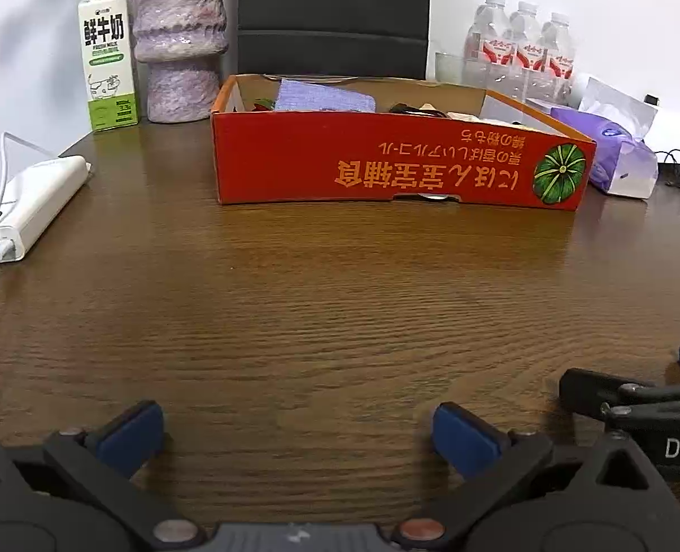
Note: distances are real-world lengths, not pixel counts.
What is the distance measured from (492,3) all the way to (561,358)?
599 millimetres

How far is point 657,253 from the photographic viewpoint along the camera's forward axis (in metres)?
0.303

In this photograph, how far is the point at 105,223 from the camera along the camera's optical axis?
273 millimetres

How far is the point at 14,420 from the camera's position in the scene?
13.0 centimetres

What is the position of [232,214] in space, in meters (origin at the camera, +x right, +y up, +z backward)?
(-0.074, 0.043, -0.285)

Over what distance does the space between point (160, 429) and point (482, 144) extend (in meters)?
0.282

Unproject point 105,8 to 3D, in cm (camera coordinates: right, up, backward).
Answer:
(-30.1, 37.0, -41.9)

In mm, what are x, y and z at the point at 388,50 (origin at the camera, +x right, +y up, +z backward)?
(68, 296, -497)

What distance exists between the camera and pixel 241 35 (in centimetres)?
46.8

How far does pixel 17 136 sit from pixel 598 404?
0.860m

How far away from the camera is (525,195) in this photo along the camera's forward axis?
32.8 centimetres

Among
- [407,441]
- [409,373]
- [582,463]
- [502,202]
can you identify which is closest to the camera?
[582,463]

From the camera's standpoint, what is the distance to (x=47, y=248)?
241 mm

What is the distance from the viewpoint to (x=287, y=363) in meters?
0.175

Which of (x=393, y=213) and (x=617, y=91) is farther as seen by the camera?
(x=617, y=91)

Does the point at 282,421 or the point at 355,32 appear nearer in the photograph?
the point at 282,421

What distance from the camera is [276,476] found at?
5.13 inches

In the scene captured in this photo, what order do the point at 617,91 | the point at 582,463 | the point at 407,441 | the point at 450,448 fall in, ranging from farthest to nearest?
1. the point at 617,91
2. the point at 407,441
3. the point at 450,448
4. the point at 582,463

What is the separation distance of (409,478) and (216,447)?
0.070m

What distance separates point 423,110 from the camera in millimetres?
474

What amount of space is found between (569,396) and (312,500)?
0.368ft

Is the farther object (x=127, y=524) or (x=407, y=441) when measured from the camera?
(x=407, y=441)

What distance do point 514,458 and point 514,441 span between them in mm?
16
